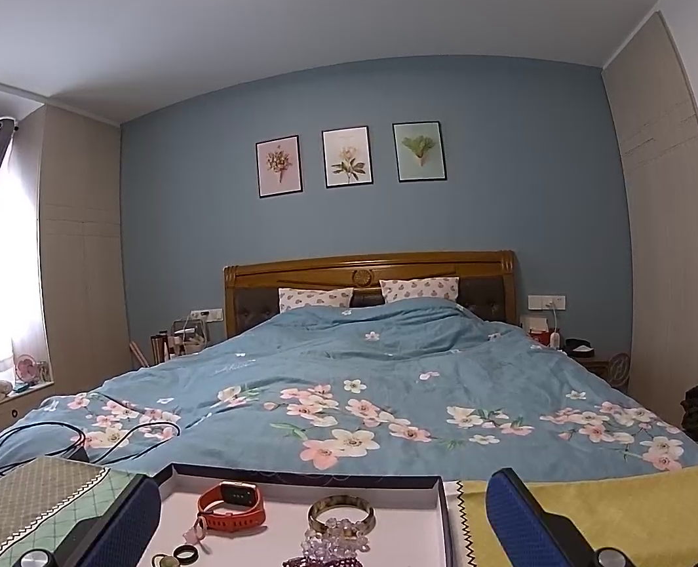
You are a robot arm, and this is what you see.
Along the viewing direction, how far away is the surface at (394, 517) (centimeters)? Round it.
The surface at (394, 517) sits about 33 cm away.

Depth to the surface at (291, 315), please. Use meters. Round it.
2.17 m, roughly.

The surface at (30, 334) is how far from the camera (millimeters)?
2008 mm, roughly.

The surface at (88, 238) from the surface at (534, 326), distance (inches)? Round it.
About 120 in.

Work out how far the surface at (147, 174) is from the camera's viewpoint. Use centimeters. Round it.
Maybe 276 cm.

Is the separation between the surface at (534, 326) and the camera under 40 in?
no

